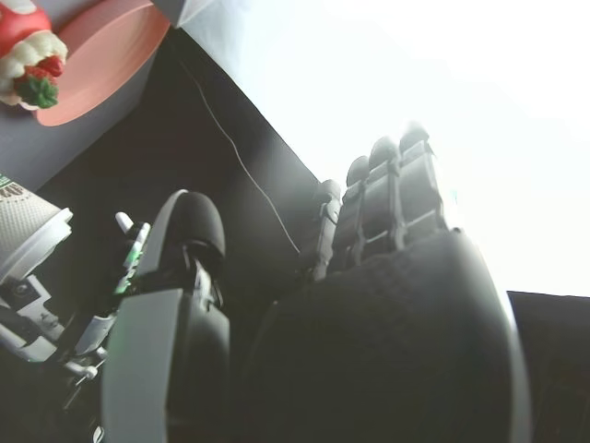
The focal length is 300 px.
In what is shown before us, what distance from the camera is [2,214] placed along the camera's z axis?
26.8 centimetres
